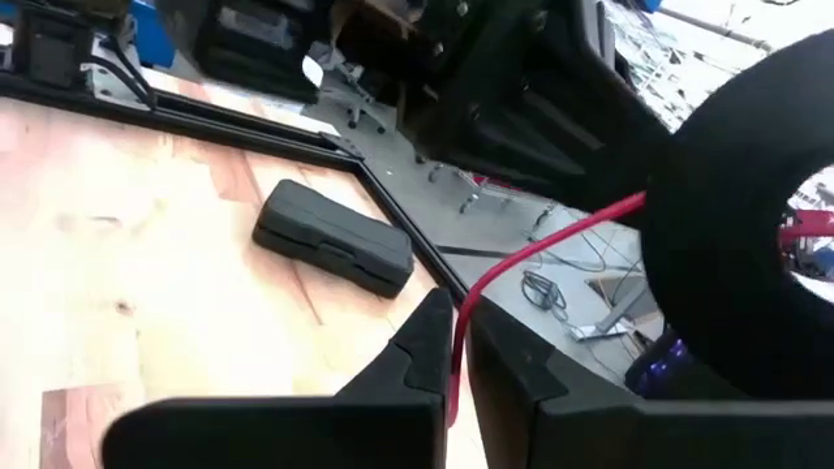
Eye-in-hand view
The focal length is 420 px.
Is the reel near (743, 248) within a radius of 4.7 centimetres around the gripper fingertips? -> No
